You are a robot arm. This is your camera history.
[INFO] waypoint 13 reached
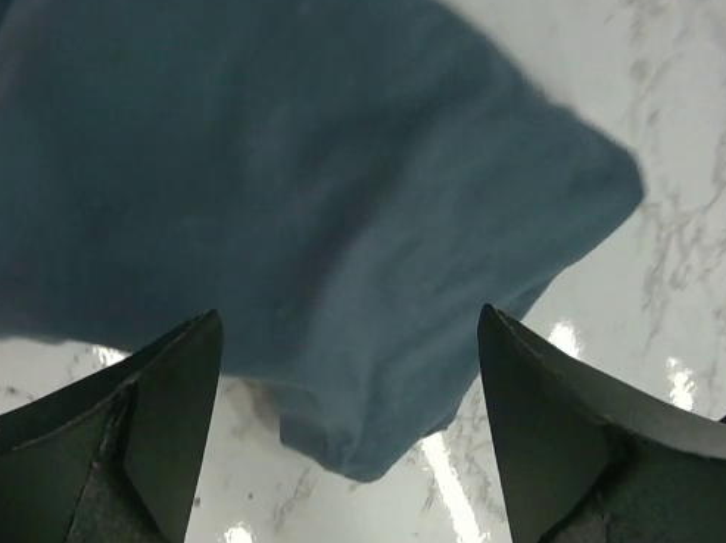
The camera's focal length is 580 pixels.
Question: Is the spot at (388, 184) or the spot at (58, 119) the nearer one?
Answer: spot at (58, 119)

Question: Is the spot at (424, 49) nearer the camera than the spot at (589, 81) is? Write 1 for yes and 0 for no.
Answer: 1

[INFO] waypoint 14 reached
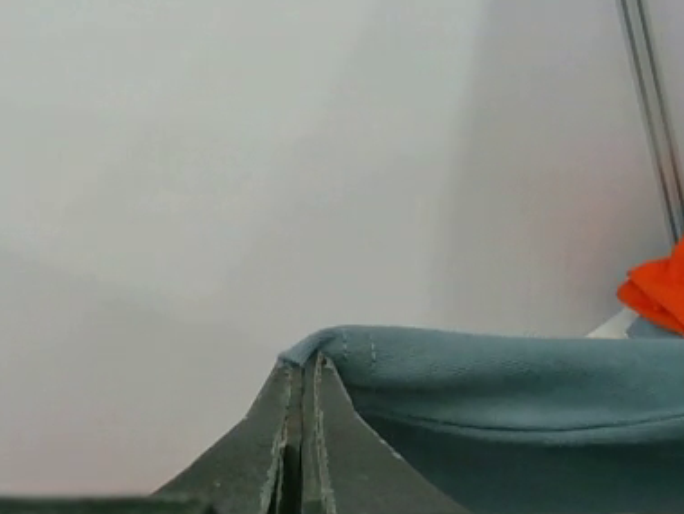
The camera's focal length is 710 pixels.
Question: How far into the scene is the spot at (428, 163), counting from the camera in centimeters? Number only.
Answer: 99.8

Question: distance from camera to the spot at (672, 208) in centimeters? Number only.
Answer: 120.5

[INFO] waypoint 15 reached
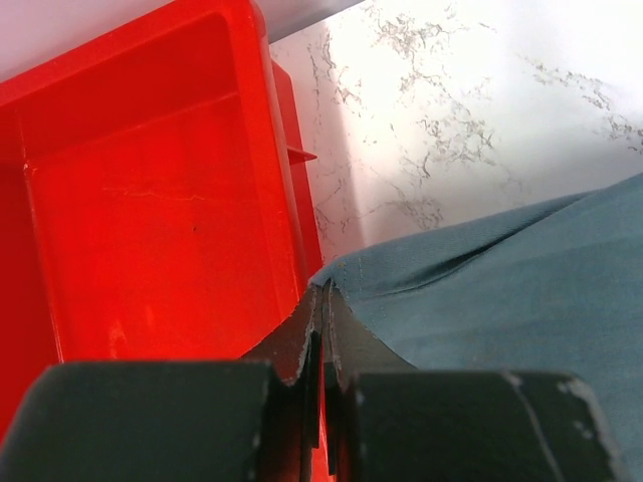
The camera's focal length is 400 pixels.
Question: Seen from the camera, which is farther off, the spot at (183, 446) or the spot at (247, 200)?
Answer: spot at (247, 200)

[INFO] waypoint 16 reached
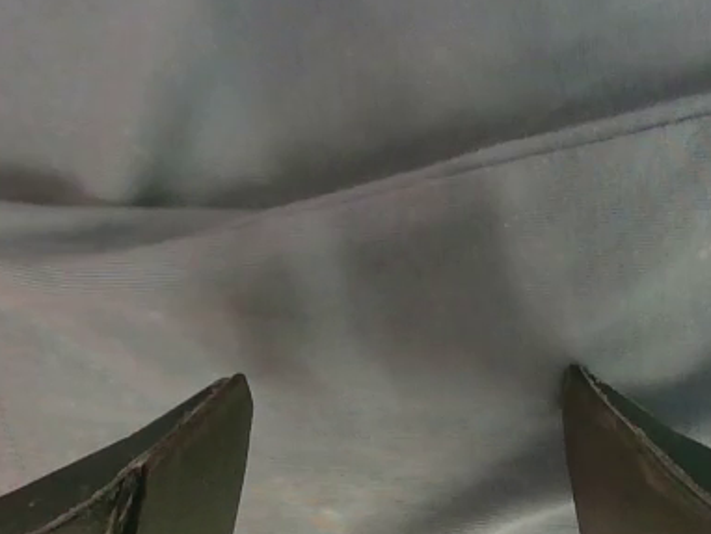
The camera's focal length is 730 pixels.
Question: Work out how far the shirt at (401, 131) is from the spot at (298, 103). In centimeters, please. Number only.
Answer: 2.1

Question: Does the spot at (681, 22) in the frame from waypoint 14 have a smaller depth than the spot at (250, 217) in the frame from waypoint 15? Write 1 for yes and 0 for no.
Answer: 0

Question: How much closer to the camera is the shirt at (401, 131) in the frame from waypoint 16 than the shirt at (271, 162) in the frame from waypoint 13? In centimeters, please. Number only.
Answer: 6.5

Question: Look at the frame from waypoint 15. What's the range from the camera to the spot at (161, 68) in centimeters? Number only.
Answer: 21.9

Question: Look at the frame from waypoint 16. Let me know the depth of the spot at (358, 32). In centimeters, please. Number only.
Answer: 13.4

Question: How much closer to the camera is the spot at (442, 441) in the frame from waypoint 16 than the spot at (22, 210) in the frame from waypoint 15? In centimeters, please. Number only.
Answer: 16.8

